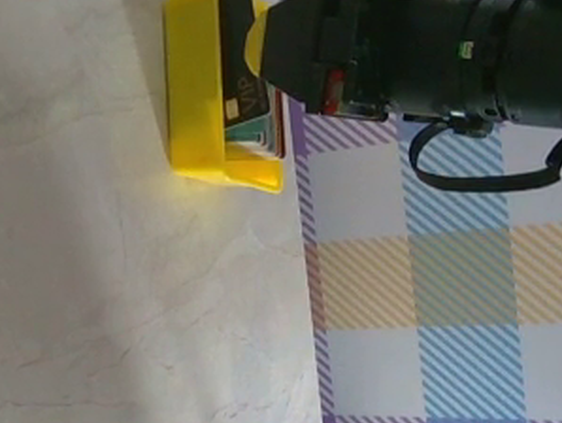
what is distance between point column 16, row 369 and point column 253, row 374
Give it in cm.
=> I'd say 26.0 centimeters.
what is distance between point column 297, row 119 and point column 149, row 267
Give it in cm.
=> I'd say 36.6 centimeters.
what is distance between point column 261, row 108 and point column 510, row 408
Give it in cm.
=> I'd say 40.4 centimeters.
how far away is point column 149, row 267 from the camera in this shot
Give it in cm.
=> It's roughly 41.9 centimeters from the lens.
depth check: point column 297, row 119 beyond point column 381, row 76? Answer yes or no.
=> Yes.
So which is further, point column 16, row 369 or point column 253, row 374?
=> The farther one is point column 253, row 374.
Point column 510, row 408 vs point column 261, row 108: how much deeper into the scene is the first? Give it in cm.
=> Roughly 23.6 centimeters.
